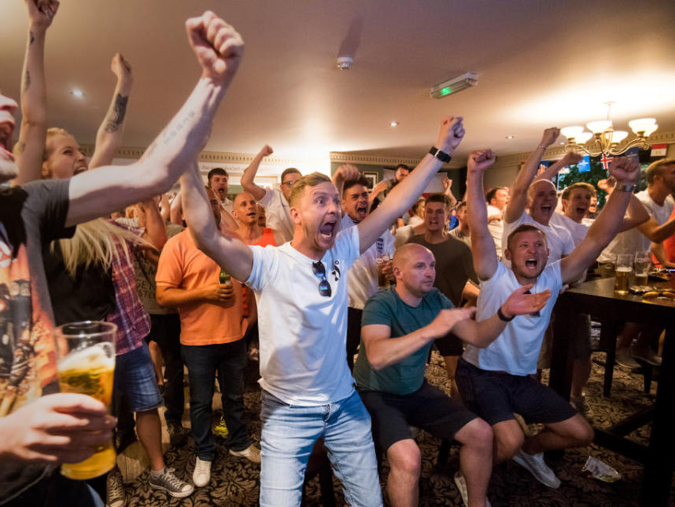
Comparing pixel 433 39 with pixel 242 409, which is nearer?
pixel 242 409

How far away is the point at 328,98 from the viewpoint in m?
5.29

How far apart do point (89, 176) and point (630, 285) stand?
9.75 feet

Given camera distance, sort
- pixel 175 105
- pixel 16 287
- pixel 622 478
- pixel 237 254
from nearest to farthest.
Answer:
1. pixel 16 287
2. pixel 237 254
3. pixel 622 478
4. pixel 175 105

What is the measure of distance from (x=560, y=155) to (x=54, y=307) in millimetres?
11276

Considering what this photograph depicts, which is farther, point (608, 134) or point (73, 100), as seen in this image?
point (608, 134)

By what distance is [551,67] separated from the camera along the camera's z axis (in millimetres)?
4299

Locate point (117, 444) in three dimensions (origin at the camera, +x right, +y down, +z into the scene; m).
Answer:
(-1.45, 1.26, 2.36)

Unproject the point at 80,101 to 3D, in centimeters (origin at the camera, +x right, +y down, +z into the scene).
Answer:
(-344, -204, 479)

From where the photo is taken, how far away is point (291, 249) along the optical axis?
1.58m

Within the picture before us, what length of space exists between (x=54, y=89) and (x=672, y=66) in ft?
23.8

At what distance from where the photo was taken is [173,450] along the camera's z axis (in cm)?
248

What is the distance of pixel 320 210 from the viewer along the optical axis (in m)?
1.55

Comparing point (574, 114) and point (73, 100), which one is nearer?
point (73, 100)

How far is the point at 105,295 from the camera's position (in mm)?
1472

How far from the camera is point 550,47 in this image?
12.2 feet

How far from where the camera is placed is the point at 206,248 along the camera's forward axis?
1269 mm

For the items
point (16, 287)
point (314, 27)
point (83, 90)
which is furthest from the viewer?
point (83, 90)

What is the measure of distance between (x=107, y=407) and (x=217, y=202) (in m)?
2.23

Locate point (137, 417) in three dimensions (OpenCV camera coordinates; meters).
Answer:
(-1.06, 0.87, 1.90)

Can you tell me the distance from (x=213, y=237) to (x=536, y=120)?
7.41 meters

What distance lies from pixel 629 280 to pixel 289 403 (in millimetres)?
2317

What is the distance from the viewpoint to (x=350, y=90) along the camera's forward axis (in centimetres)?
496
